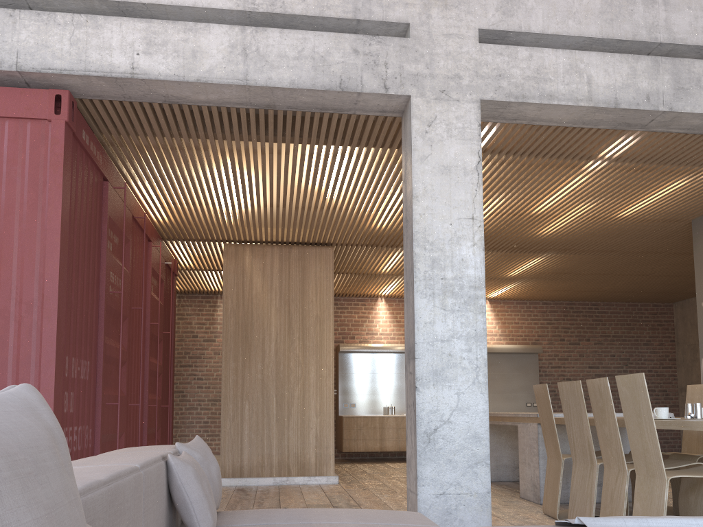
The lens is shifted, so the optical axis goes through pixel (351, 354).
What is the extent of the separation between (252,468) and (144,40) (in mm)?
5165

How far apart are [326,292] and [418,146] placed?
12.9ft

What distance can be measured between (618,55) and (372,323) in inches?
314

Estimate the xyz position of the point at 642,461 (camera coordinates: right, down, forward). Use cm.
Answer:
(192, 71, 397)

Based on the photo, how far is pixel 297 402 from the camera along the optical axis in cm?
797

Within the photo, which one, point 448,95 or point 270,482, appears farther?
point 270,482

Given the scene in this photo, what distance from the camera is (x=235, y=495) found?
6.83 meters

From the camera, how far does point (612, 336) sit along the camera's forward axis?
12925 millimetres

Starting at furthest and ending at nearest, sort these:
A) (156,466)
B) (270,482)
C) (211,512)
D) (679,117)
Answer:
(270,482), (679,117), (211,512), (156,466)

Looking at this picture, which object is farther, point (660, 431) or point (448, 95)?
point (660, 431)

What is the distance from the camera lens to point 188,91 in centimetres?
434

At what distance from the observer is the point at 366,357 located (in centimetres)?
1175

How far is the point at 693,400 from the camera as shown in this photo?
575 centimetres

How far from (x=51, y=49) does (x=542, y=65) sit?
3.52m

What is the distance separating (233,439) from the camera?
25.7ft

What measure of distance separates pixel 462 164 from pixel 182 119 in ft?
7.31

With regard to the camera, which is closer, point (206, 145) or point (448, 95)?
point (448, 95)

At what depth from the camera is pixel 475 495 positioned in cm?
419

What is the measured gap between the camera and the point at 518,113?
15.4 feet

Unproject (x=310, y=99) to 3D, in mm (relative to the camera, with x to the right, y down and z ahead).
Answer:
(-302, -1886, 4451)

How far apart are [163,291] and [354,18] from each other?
4.55m

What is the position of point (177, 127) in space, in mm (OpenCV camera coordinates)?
(-1437, -1874, 4971)

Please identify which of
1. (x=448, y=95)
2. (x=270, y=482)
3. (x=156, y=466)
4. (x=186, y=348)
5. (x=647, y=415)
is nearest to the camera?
(x=156, y=466)
